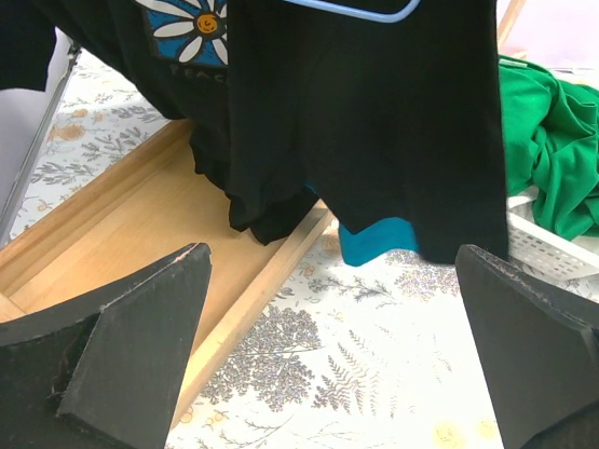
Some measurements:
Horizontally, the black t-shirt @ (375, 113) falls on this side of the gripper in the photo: right
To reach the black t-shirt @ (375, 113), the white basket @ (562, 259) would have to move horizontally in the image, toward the left.
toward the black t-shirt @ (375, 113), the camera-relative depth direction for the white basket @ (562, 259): closer
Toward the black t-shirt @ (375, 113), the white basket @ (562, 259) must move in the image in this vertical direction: up.
